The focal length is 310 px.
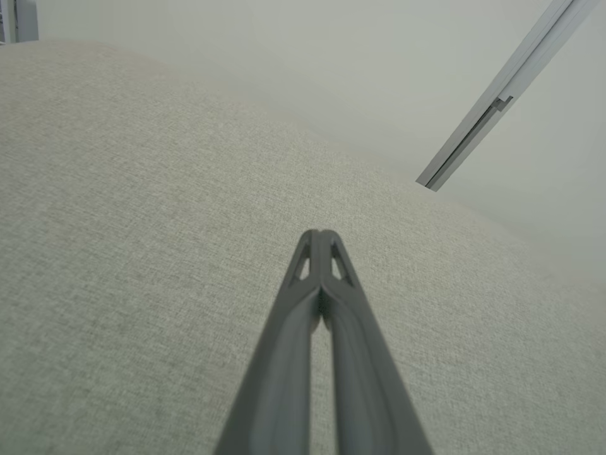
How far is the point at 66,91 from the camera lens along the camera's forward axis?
0.896 feet

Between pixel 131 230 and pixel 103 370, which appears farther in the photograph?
pixel 131 230

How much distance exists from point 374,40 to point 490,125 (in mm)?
304

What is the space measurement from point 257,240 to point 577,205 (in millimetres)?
828

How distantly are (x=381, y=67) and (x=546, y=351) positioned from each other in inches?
21.77

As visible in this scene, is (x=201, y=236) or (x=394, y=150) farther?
(x=394, y=150)

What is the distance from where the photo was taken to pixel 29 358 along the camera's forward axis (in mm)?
138

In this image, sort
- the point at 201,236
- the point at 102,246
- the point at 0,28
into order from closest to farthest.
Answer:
the point at 102,246
the point at 201,236
the point at 0,28

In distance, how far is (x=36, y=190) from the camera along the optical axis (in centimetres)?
19.2

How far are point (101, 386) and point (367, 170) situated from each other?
33.2cm

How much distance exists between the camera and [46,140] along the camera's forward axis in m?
0.222

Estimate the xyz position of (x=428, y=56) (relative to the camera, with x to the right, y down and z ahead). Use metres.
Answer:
(0.243, -0.331, 0.568)

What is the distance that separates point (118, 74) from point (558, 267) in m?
0.609

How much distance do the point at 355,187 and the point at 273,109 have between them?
17.1cm

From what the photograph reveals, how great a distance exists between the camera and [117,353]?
0.494 ft

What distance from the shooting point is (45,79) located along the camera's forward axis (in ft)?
0.910

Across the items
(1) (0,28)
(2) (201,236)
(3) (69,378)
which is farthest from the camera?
(1) (0,28)

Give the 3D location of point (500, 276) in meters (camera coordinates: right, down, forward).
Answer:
(0.211, 0.053, 0.314)

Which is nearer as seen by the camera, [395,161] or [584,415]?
[584,415]

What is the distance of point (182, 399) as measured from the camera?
0.484 feet

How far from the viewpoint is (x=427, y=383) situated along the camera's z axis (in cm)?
19.5

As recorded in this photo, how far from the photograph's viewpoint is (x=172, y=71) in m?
0.393

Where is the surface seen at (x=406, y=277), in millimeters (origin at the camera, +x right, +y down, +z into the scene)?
(87, 42, 254)
